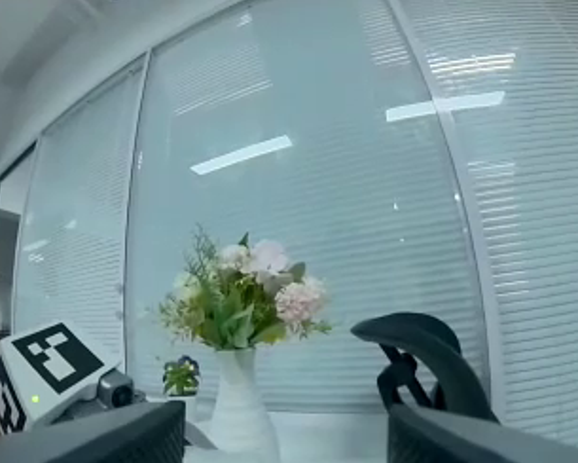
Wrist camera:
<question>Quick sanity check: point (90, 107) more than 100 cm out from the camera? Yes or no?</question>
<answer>Yes</answer>
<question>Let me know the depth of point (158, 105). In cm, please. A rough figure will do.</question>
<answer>113</answer>
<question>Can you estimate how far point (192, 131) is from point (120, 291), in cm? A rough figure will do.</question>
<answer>63</answer>
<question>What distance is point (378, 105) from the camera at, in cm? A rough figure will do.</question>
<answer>77</answer>
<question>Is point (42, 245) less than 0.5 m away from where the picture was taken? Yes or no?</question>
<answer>No</answer>
